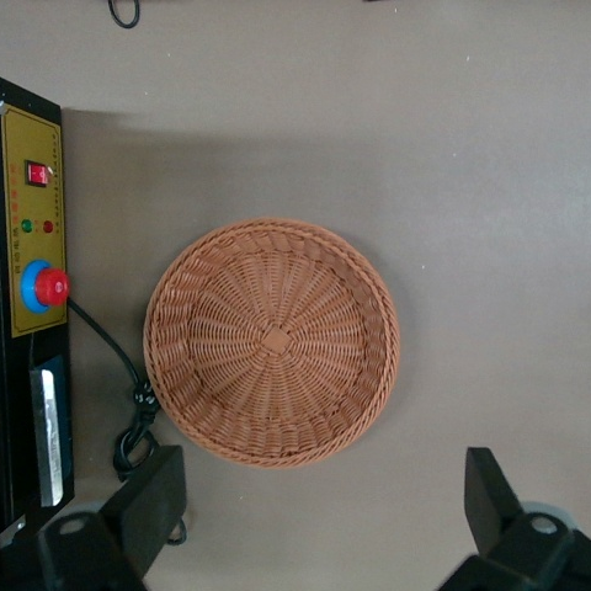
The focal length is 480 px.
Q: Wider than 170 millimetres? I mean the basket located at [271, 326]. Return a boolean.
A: True
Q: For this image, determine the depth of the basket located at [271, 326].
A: 0.580 metres
